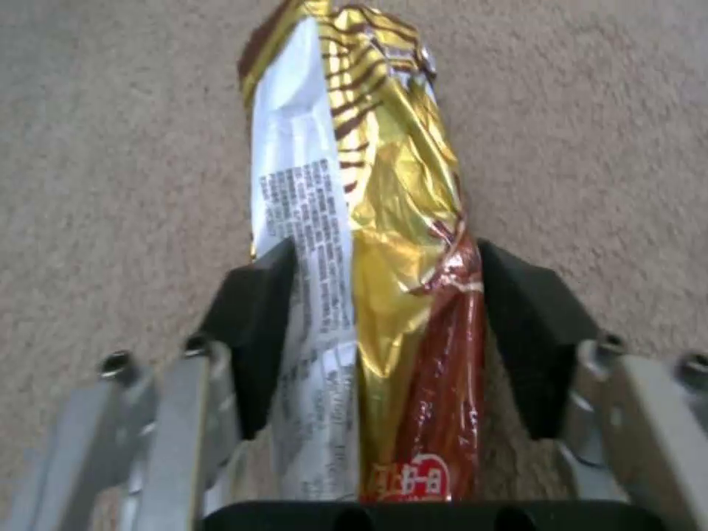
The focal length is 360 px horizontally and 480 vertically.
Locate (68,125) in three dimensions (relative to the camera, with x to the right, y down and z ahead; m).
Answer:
(-0.134, -0.049, 0.166)

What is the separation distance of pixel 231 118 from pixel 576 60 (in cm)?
15.0

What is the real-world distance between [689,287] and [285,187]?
14.0 centimetres

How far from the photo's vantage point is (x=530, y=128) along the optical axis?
0.475 ft

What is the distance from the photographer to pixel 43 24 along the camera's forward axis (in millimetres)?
184

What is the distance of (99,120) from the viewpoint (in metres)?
0.166

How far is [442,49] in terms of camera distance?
16.0cm

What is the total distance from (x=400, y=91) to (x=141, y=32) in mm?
142

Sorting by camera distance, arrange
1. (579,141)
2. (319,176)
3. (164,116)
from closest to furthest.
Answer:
(319,176)
(579,141)
(164,116)

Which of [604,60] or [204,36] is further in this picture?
[204,36]

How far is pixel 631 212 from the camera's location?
0.131 metres

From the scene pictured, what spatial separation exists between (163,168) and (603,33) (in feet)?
0.640

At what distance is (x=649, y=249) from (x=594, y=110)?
0.046m

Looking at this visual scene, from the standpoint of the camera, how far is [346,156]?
0.119m

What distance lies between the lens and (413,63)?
13.1 centimetres

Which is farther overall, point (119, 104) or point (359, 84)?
point (119, 104)

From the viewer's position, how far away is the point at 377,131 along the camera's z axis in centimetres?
12.1

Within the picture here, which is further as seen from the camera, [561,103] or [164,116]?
[164,116]

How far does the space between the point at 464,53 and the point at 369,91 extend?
0.195ft

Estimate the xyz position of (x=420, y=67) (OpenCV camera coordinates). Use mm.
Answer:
(24, -55, 132)

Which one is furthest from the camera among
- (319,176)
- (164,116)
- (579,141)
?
(164,116)

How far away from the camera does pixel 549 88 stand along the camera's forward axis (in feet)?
0.484

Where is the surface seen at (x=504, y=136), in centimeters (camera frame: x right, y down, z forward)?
(6.0, -3.9, 14.6)
